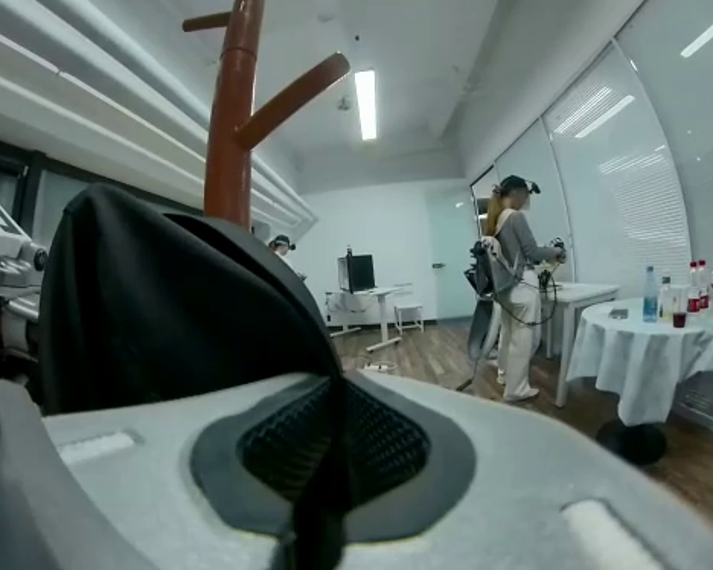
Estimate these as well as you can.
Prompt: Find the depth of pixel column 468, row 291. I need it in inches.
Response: It's roughly 157.6in from the lens.

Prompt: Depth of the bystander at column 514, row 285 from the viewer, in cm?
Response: Depth: 149.5cm.

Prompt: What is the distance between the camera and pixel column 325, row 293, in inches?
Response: Its depth is about 167.0in.

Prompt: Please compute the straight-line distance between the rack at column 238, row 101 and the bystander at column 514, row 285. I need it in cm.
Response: 183.0cm

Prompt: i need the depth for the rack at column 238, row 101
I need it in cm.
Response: 12.8cm or so.

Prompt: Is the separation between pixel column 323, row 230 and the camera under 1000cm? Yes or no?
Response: Yes

